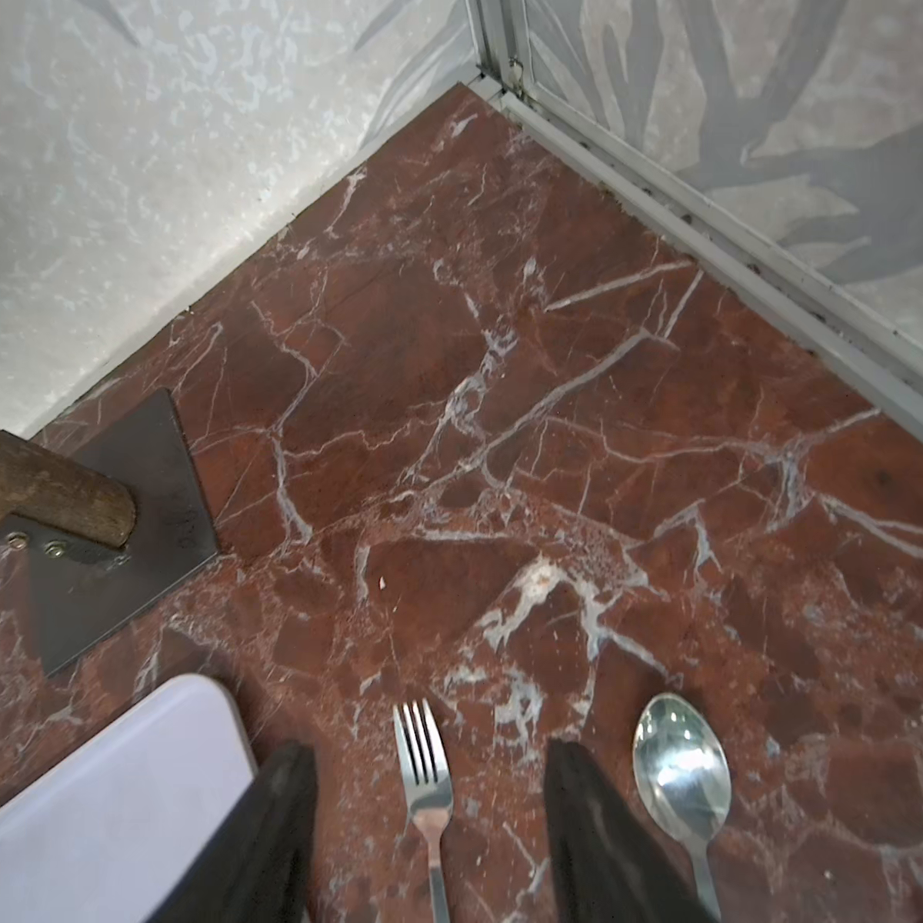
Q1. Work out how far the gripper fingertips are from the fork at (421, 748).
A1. 7.2 in

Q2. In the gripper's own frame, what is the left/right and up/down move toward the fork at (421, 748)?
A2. left 0.2 in and down 5.7 in

